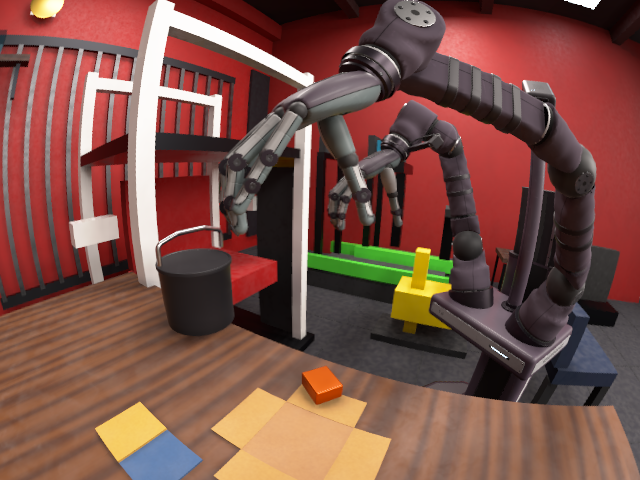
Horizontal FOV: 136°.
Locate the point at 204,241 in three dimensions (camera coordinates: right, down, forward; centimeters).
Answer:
(-81.3, 1.1, 177.6)

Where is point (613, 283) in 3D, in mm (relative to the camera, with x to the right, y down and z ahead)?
(4193, 621, 2145)

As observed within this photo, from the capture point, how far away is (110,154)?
0.763 m

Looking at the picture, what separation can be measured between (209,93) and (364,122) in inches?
84.70

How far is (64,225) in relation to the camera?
171.1 centimetres

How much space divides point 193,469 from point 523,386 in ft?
3.665

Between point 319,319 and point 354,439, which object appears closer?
point 354,439

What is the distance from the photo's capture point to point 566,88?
2050 millimetres

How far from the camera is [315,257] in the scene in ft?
9.318

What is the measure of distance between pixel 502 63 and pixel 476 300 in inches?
139.77

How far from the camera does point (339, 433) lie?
32.7 centimetres

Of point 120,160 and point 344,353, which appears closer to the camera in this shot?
point 120,160

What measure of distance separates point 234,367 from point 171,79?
332.5cm

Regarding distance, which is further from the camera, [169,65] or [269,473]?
[169,65]

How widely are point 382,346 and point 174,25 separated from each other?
2.207 m

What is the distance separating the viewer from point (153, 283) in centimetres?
78.3

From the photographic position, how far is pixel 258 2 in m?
2.914

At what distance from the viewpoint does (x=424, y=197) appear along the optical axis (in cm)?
334.1

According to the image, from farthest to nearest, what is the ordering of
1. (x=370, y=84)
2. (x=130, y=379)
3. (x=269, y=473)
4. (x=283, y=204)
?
(x=283, y=204) → (x=130, y=379) → (x=269, y=473) → (x=370, y=84)

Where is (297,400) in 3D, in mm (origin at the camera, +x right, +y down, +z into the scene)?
(-37, 267, 393)

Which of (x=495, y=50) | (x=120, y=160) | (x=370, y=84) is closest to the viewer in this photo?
(x=370, y=84)

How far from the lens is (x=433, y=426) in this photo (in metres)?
0.329

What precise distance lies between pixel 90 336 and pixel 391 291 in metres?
2.444
